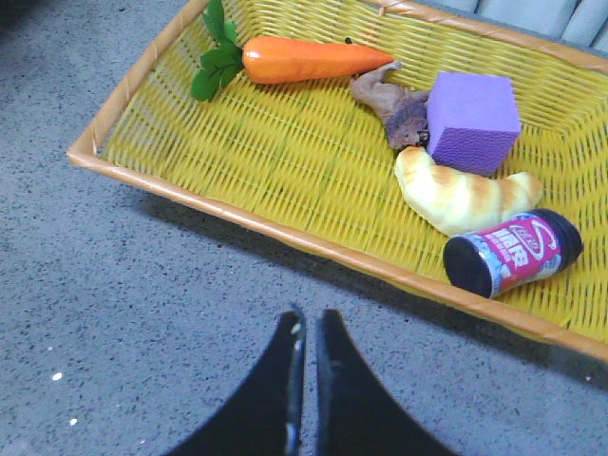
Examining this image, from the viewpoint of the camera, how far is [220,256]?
1.137 feet

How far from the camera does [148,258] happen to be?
13.31 inches

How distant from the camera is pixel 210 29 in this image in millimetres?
412

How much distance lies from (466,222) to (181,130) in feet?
0.778

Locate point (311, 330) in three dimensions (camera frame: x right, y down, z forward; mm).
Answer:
(1, 24, 100)

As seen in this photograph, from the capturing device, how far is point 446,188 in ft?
1.147

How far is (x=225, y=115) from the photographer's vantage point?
0.412 m

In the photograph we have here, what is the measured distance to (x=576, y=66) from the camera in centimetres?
41.4

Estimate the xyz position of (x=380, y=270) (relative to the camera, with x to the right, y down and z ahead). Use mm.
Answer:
(42, 30, 268)

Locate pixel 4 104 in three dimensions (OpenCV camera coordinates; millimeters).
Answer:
(-260, -98, 402)

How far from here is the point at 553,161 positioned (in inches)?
16.77

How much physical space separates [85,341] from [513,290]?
29.5 cm

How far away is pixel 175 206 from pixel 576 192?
0.333 m

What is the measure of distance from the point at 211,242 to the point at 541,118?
0.328 meters

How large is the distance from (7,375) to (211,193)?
0.176 metres

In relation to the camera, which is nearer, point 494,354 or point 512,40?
point 494,354

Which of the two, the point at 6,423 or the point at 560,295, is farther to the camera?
the point at 560,295

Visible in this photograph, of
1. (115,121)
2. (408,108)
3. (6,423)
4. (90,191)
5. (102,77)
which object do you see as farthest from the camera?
(102,77)

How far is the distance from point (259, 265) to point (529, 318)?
0.595ft

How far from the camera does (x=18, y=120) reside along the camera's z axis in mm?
395

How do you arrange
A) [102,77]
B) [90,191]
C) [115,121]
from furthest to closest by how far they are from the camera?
[102,77], [90,191], [115,121]

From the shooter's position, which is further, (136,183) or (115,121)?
(115,121)

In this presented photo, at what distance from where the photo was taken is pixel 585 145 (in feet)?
1.353
